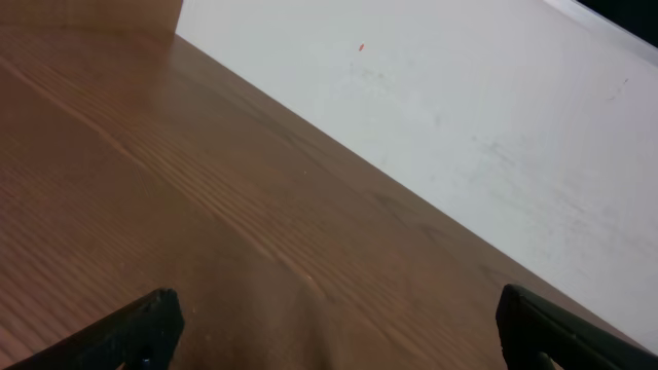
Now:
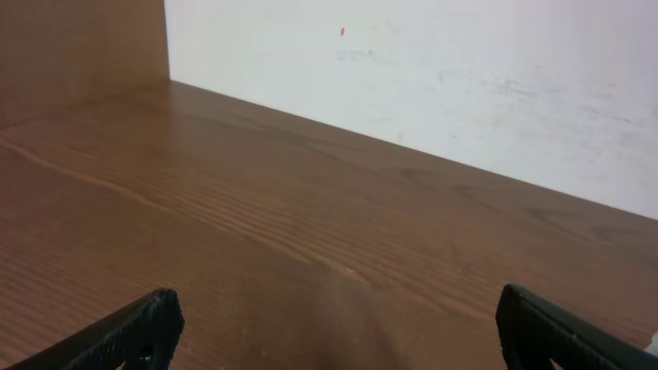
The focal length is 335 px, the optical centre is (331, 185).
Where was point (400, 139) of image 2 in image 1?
[383, 165]
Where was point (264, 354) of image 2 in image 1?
[209, 338]
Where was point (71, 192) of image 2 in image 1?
[42, 116]
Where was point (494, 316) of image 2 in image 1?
[429, 355]
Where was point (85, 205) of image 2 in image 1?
[55, 134]
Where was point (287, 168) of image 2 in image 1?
[271, 159]
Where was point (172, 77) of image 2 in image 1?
[177, 32]
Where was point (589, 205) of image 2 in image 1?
[530, 275]
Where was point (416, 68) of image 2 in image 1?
[419, 105]
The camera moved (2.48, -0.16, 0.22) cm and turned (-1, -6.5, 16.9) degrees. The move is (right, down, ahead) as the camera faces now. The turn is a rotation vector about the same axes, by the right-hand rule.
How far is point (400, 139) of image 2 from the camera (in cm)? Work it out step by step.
Match in image 1: (383, 165)
Lens distortion: small
Corrected for the turn = (383, 165) rotated by (1, 6.5, -16.9) degrees = (413, 138)
Parallax in x = 413 − 400 = 13 px
Pixels from centre = 413 − 331 = 82 px
Depth = (focal length × move right − pixels from centre × move ahead) / parallax = (335 × 2.48 − 82 × 0.22) / 13 = (830.8 − 18.04) / 13 = 812.76 / 13 = 62.5 cm
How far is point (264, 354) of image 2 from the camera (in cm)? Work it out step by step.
Match in image 1: (209, 338)
Lens distortion: small
Corrected for the turn = (209, 338) rotated by (1, 6.5, -16.9) degrees = (297, 350)
Parallax in x = 297 − 264 = 33 px
Pixels from centre = 297 − 331 = -34 px
Depth = (focal length × move right − pixels from centre × move ahead) / parallax = (335 × 2.48 − (-34) × 0.22) / 33 = (830.8 − (-7.48)) / 33 = 838.28 / 33 = 25.4 cm
